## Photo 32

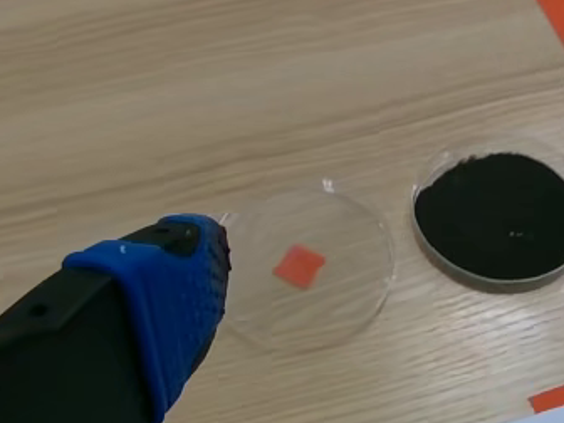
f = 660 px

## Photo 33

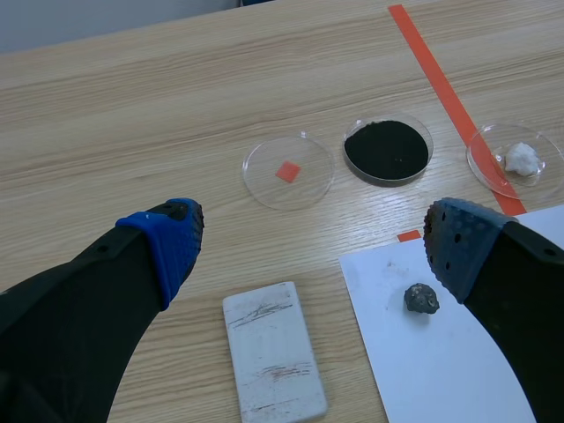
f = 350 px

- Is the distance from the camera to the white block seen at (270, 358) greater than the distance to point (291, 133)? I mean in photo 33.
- Nope
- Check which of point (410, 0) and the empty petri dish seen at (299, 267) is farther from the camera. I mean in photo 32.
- The farther one is point (410, 0).
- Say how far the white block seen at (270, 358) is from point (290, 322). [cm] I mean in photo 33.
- Around 3.1 centimeters, point to point.
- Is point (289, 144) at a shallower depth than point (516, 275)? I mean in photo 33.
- Nope
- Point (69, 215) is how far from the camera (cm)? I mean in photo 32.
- Roughly 35.6 centimeters.
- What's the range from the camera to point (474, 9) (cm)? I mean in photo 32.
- Approximately 40.7 centimeters.
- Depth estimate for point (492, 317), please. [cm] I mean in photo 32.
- Estimated at 29.0 centimeters.
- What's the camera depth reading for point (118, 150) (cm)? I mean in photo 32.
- Approximately 37.8 centimeters.
